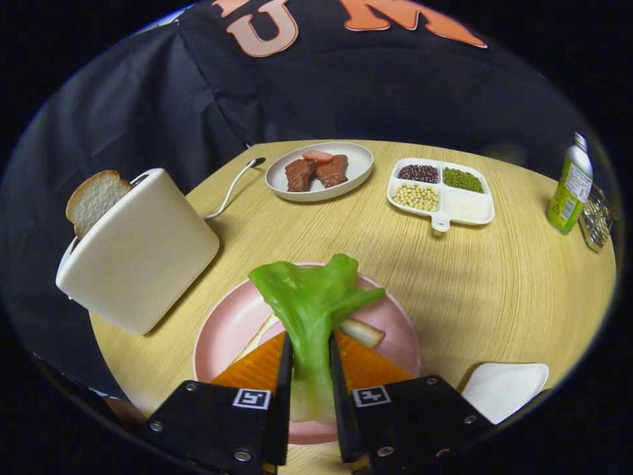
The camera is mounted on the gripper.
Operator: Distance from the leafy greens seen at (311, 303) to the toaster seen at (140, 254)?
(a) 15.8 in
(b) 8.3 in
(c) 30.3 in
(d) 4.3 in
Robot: b
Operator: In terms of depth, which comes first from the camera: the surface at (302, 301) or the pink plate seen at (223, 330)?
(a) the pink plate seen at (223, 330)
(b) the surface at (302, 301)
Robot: b
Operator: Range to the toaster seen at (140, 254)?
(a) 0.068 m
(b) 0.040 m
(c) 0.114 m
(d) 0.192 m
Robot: d
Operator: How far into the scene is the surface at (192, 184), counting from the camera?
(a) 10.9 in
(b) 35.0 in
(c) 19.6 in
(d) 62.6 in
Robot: b
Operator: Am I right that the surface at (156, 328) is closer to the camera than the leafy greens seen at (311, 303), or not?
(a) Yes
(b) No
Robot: b
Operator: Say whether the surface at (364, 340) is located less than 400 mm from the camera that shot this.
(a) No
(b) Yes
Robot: b
